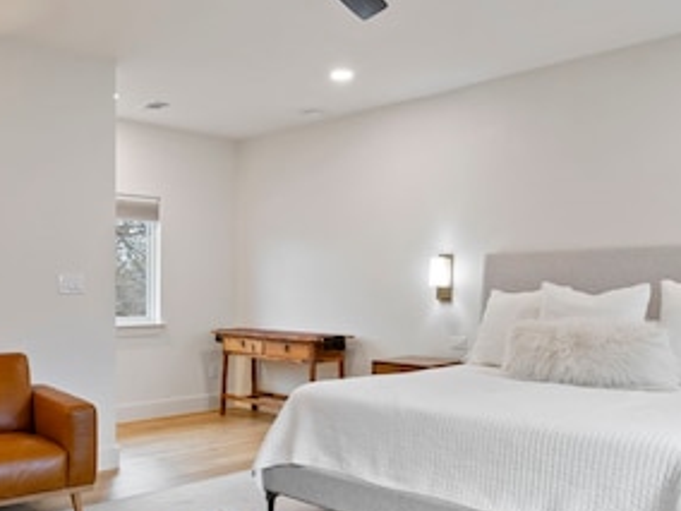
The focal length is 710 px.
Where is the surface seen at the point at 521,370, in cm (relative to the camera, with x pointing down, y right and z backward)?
(61, 94, -380)

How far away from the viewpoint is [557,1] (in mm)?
3834

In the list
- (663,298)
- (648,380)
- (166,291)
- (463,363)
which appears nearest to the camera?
(648,380)

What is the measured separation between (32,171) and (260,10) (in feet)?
5.64

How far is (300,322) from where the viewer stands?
21.2 feet

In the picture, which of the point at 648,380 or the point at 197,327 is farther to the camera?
the point at 197,327

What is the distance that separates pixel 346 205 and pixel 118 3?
2.87 metres

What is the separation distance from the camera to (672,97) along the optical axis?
14.5 ft

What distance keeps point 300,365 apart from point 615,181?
3.08m

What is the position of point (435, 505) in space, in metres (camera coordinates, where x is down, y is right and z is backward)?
(1.01, 0.37, -2.86)

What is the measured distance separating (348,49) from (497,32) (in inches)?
34.8

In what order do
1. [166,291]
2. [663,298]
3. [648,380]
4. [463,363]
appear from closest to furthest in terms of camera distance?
[648,380], [663,298], [463,363], [166,291]

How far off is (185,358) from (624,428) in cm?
473

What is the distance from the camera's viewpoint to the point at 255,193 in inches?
272

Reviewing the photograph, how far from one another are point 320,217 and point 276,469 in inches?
125

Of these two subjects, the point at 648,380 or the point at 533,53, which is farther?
the point at 533,53

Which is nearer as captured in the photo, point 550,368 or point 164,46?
point 550,368

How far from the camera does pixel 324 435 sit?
10.8 ft

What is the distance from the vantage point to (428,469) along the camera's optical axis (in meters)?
2.89

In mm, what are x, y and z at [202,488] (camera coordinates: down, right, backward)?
(1363, -812, -4055)

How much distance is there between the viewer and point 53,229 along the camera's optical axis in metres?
4.37

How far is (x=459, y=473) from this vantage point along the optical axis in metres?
2.79

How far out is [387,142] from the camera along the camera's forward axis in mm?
5891
